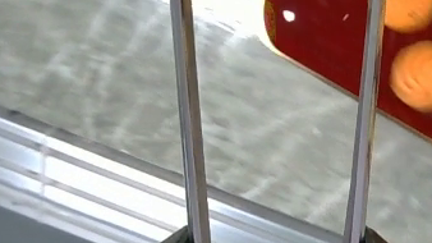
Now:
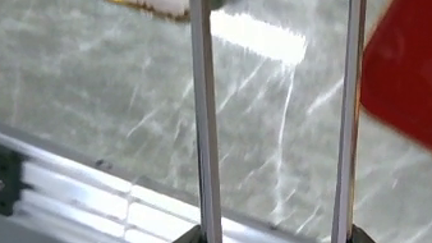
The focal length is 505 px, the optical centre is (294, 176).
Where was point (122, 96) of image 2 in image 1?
[26, 37]
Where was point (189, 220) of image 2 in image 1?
[111, 176]
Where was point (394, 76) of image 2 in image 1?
[307, 10]
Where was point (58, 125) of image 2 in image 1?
out of view
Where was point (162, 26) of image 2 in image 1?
out of view
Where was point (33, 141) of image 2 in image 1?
out of view
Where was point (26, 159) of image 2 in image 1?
out of view
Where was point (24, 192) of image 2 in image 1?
out of view
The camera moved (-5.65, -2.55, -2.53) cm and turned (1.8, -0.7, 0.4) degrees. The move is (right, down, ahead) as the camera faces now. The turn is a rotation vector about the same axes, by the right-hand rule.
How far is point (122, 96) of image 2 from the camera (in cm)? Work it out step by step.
Match in image 1: (26, 37)
Lens distortion: small
Without the rotation = (26, 37) rotated by (-1.8, 0.7, -0.4) degrees = (35, 57)
Shift in x = 35 − 122 = -87 px
Pixels from centre = 35 − 294 = -259 px
Depth = (focal length × move right − pixels from centre × move ahead) / shift = (505 × (-5.65) − (-259) × (-2.53)) / (-87) = (-2853.25 − 655.27) / (-87) = -3508.52 / (-87) = 40.3 cm
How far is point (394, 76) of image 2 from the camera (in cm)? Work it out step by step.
Match in image 1: (307, 10)
Lens distortion: small
Without the rotation = (307, 10) rotated by (-1.8, 0.7, -0.4) degrees = (312, 27)
Shift in x = 312 − 394 = -82 px
Pixels from centre = 312 − 294 = 18 px
Depth = (focal length × move right − pixels from centre × move ahead) / shift = (505 × (-5.65) − 18 × (-2.53)) / (-82) = (-2853.25 − (-45.54)) / (-82) = -2807.71 / (-82) = 34.2 cm
